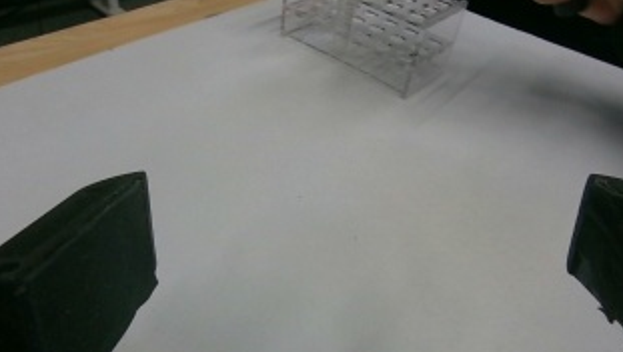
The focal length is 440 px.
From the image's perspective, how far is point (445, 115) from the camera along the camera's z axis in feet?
1.255

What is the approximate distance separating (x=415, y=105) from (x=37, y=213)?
29.8 cm

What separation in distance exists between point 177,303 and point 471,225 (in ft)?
0.626

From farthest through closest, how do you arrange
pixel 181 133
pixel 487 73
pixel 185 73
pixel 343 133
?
pixel 487 73, pixel 185 73, pixel 343 133, pixel 181 133

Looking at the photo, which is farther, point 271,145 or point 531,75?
point 531,75

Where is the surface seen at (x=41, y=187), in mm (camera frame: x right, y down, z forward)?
(-166, 7, 270)

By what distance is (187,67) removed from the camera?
0.388m

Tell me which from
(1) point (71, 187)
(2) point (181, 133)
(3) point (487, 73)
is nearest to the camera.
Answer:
(1) point (71, 187)

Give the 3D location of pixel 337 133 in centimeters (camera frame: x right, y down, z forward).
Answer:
(2.1, -3.4, 34.5)

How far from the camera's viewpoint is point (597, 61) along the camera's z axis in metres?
0.505

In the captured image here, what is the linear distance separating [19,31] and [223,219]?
1725mm

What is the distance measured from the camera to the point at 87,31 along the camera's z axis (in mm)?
455

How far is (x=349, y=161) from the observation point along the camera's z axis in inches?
12.70

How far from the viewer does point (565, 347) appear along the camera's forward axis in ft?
0.759

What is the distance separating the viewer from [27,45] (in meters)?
0.422

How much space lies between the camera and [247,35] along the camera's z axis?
0.445 m

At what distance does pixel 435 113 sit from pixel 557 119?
0.397 ft

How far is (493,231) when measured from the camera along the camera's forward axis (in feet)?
0.943

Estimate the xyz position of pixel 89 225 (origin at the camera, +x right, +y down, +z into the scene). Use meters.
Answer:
(-0.035, 0.008, 0.070)

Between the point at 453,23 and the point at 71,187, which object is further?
the point at 453,23

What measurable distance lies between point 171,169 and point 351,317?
15.4cm

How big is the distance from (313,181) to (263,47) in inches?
7.58

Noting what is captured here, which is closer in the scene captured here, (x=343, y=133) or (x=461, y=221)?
(x=461, y=221)
